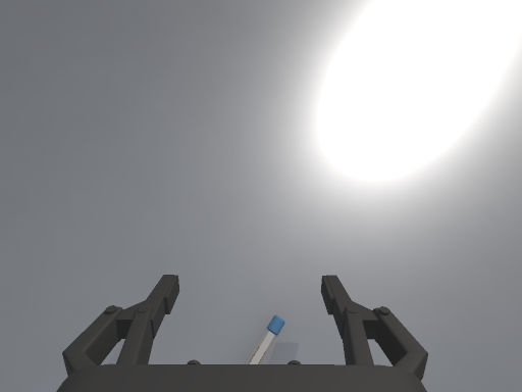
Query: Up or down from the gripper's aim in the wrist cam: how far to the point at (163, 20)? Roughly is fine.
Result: Looks like 7 in up.
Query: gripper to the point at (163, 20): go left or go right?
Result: Hmm, left.
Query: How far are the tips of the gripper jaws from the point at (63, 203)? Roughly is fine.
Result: Around 6 in to the point at (63, 203).
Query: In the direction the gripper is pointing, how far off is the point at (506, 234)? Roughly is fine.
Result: About 2 in.
